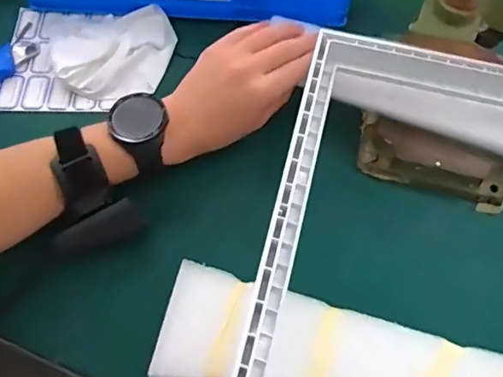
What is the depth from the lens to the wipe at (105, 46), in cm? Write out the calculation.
Opposite edges: (50, 49), (174, 49)
True size parallel to the image plane ≈ 12.7 cm
Size in the image = 174 - 50 = 124 px
Focal length ≈ 510 px
Distance from the camera = focal length * true size / size in the image = 510 * 12.7 / 124 = 52.2 cm
